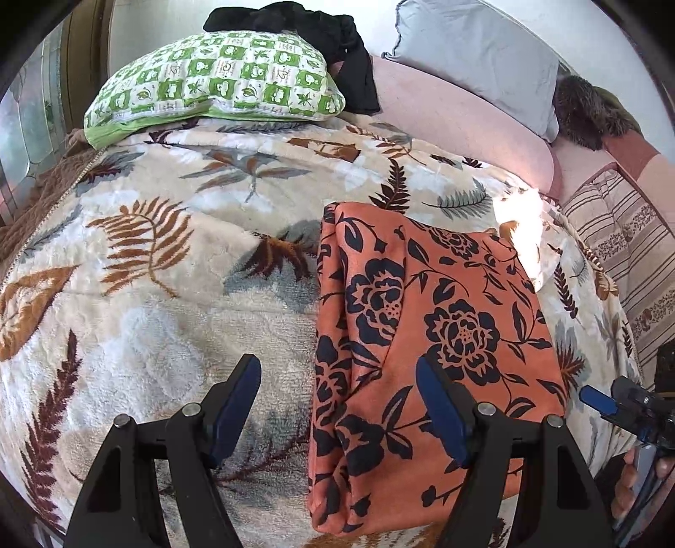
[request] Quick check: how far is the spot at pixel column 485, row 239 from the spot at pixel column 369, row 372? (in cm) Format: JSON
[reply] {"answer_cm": 22.9}
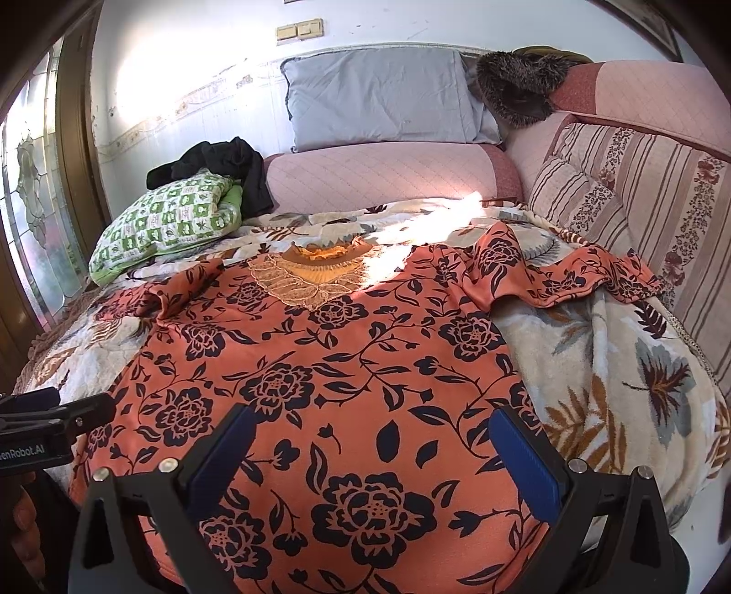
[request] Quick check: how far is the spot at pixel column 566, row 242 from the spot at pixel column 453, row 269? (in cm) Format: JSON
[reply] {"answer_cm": 36.2}
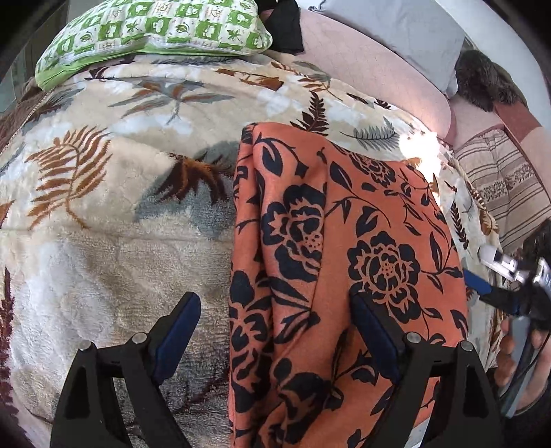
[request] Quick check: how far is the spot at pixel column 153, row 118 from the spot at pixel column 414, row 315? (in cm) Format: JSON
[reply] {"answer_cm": 31.6}
